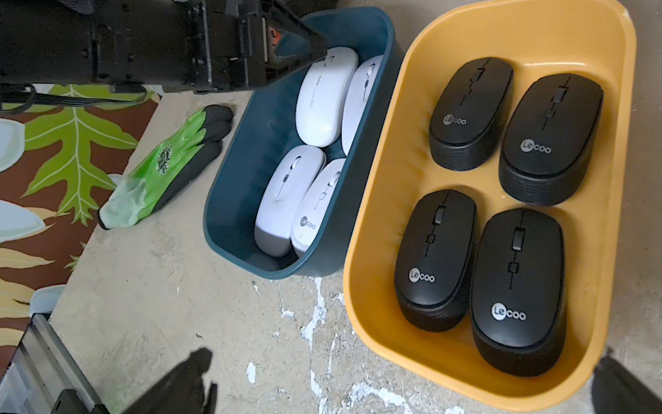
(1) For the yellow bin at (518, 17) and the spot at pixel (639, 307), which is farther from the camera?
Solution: The yellow bin at (518, 17) lies farther out.
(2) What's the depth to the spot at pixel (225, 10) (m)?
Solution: The spot at pixel (225, 10) sits about 0.272 metres away.
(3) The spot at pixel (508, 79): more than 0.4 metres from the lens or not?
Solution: No
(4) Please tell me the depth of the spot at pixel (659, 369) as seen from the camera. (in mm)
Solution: It's 204 millimetres away.
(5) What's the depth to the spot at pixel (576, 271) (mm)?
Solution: 238 millimetres from the camera.
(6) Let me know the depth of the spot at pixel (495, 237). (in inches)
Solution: Roughly 10.1 inches from the viewpoint.
